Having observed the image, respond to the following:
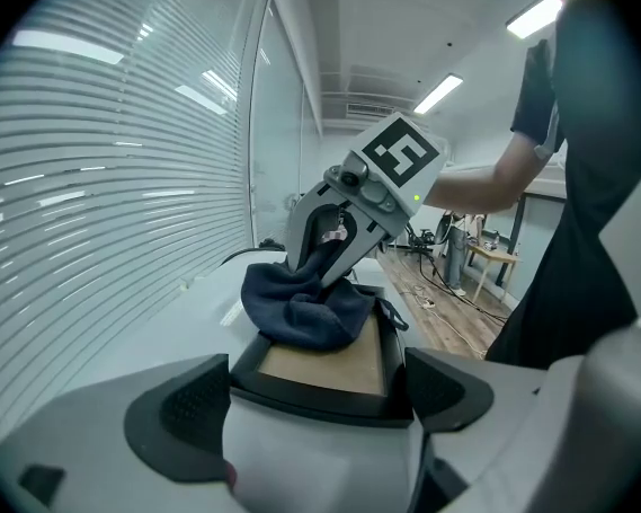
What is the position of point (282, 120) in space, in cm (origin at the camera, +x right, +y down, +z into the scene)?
(-22.9, -84.0, 87.8)

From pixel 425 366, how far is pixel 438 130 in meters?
4.041

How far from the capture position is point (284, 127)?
0.936 m

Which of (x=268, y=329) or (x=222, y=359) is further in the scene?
(x=268, y=329)

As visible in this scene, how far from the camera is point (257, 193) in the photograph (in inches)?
28.72

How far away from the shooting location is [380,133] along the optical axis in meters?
0.133

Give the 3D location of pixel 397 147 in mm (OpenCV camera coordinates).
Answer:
(68, -97, 130)

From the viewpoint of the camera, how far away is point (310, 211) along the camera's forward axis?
179mm

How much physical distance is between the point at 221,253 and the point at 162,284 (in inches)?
9.36

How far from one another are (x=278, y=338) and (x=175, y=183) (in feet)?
1.423

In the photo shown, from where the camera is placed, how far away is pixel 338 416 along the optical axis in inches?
2.63

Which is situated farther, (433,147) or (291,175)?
(291,175)

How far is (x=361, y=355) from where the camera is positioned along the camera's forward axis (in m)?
0.105

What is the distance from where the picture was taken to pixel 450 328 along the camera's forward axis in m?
1.420

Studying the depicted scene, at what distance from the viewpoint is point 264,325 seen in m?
0.131

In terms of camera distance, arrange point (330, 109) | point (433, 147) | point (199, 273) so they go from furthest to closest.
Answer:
point (330, 109), point (199, 273), point (433, 147)

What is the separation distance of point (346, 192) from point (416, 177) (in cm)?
6.9
